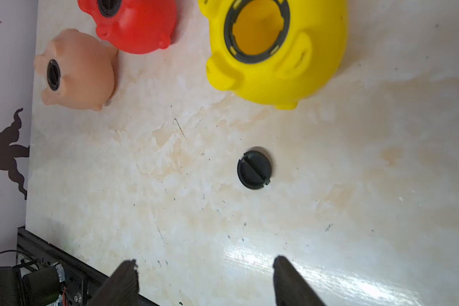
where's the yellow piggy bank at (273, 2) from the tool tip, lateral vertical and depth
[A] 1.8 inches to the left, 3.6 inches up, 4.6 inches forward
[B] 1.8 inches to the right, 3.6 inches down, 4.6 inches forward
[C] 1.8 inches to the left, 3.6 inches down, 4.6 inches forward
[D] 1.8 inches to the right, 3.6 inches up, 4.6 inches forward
D
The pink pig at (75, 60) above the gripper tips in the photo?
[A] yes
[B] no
A
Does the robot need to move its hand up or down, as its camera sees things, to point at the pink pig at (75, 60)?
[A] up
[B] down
A
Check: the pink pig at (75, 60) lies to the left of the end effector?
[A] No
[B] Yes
B
